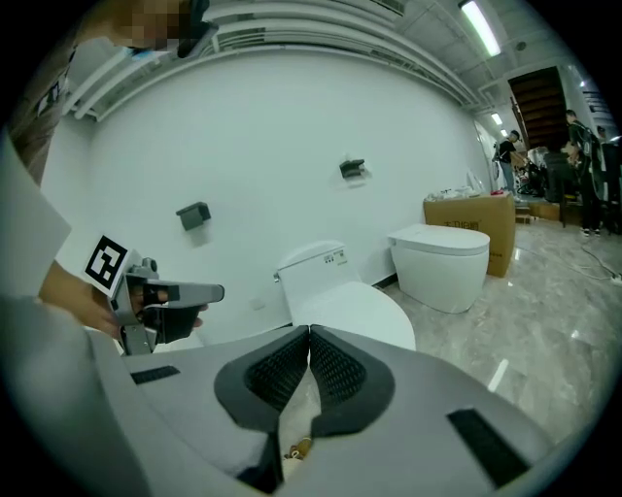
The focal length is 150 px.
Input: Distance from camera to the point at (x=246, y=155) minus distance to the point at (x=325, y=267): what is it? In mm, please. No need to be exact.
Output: 111 millimetres
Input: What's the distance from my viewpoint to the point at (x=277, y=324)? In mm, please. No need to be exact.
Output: 1038 millimetres
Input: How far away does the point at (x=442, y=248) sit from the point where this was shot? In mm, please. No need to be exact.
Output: 634 millimetres
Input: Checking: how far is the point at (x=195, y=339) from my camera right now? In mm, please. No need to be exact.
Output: 692 millimetres
